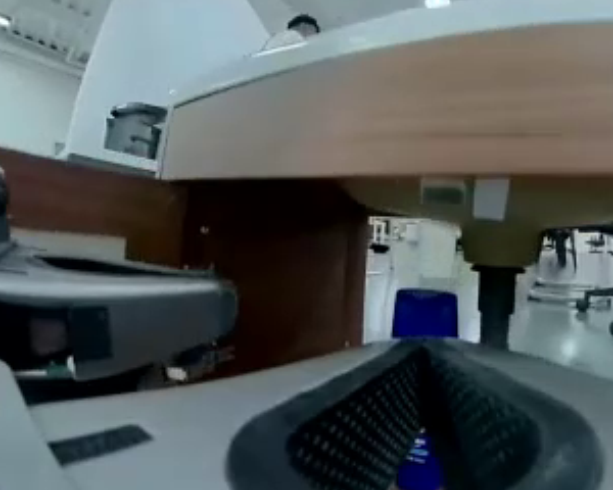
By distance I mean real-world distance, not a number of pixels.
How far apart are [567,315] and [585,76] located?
1.388 metres

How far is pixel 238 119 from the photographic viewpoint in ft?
0.750

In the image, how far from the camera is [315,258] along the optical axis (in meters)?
0.502

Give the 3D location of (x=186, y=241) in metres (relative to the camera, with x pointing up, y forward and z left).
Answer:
(0.001, 0.331, 0.121)

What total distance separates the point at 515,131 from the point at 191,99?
28.4 cm

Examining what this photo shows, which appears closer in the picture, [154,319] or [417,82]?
[417,82]

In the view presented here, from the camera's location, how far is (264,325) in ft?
1.426

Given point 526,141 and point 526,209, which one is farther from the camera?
point 526,209

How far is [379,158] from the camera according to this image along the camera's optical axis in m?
0.146

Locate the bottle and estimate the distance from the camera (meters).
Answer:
(423, 315), 0.221 meters

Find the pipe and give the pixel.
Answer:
[493,297]

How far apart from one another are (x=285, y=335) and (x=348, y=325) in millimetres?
159

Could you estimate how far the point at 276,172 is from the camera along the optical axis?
196 mm

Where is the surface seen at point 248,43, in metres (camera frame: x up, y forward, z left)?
(2.481, 3.625, 0.909)

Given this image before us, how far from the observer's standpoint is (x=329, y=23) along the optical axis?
609.8cm

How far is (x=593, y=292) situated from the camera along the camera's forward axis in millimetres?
955

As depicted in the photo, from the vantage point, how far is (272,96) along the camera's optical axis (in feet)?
0.666

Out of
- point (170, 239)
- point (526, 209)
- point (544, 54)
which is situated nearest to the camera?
point (544, 54)

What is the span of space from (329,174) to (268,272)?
0.932ft
